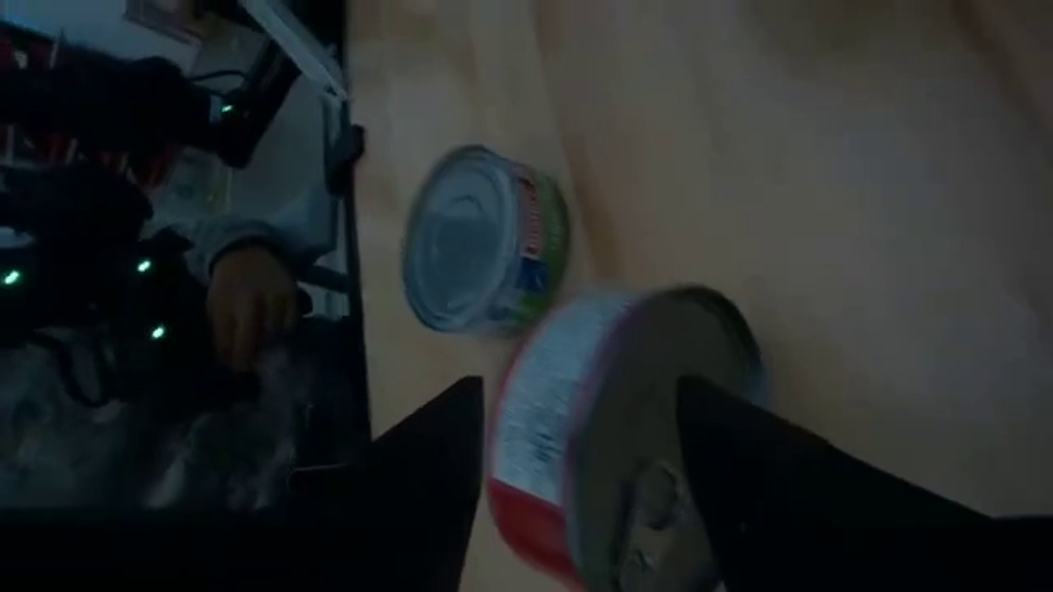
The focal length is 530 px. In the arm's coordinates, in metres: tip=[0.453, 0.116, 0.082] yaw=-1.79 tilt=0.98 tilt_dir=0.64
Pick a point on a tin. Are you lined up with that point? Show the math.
Tin: at (617, 413)
Going straight down, the gripper lands at: (588, 390)
Gap right in the picture ~ 0.001 m
Gap up in the picture ~ -0.005 m
Picture right, in the arm's axes = (cos(yaw), sin(yaw)) = (cos(-1.79), sin(-1.79)) = (-0.217, -0.976)
Picture up, in the arm's axes = (-sin(yaw), cos(yaw)) = (0.976, -0.217)
Move = gap right * picture right + gap up * picture up = 0.001 * (-0.217, -0.976) + (-0.005) * (0.976, -0.217) = (-0.005, 0.000) m
Goal = tip + move = (0.453, 0.116) + (-0.005, 0.000) = (0.448, 0.116) m
Distance to move = sqrt((-0.005)**2 + 0.000**2) = 0.005 m
Lined up (within 0.02 m)? 0.005 < 0.02, so yes
